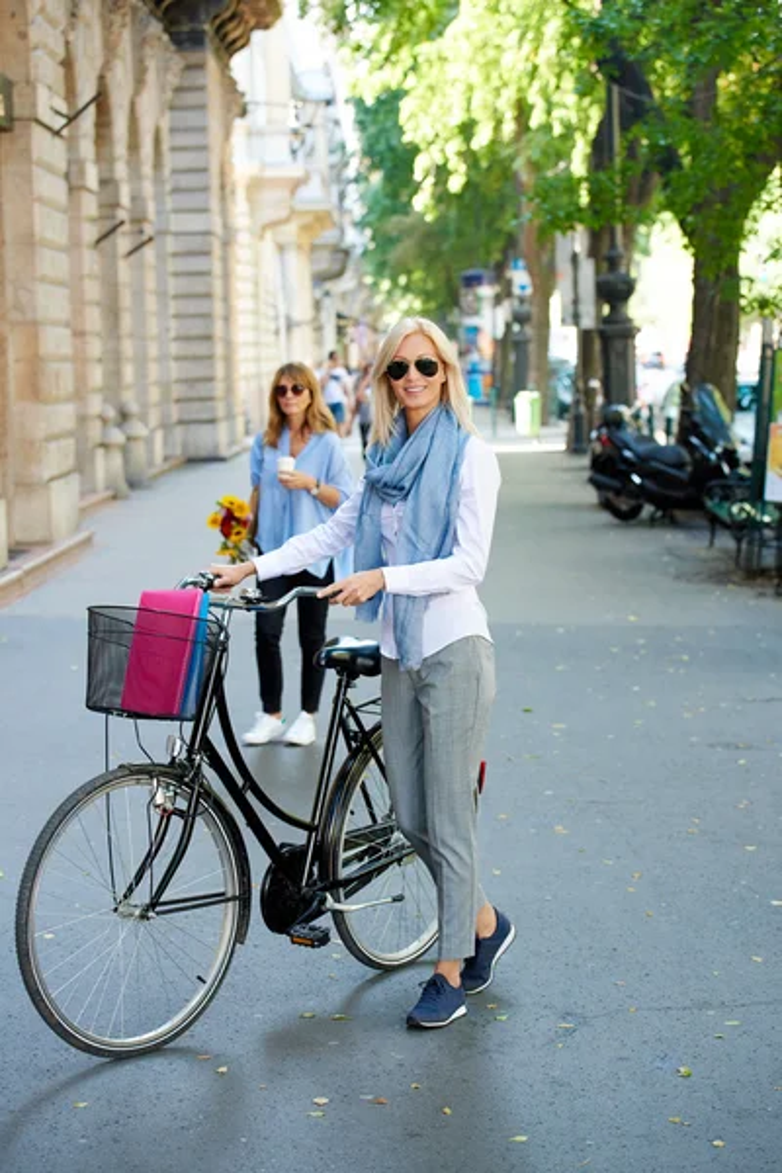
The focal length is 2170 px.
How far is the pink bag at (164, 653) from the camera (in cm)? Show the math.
Opposite edges: (174, 589), (156, 718)
True span ≈ 30.2 cm
Span in the image = √((174 - 156)² + (718 - 589)²) = 130 px
Distance from the camera = focal length × true span / span in the image = 2170 × 30.2 / 130 = 504.1 cm
